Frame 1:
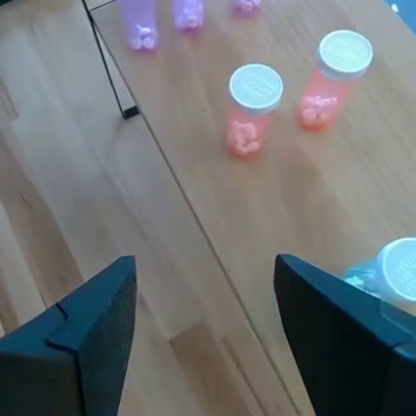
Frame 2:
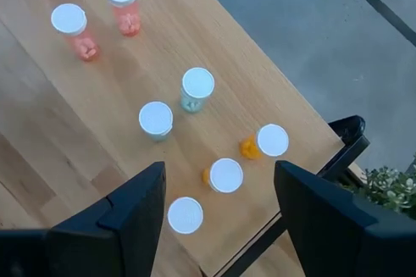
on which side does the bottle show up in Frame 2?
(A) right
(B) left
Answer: B
